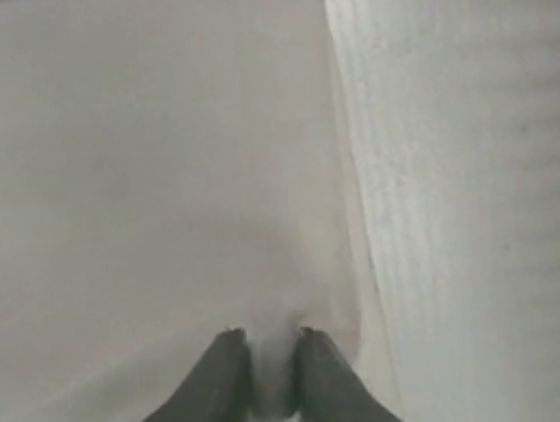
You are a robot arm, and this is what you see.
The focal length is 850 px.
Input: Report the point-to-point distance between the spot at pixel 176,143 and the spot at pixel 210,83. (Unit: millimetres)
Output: 17 mm
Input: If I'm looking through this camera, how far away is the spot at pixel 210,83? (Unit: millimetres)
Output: 202 mm
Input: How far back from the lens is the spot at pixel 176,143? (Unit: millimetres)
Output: 205 mm
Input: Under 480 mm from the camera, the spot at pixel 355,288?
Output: yes
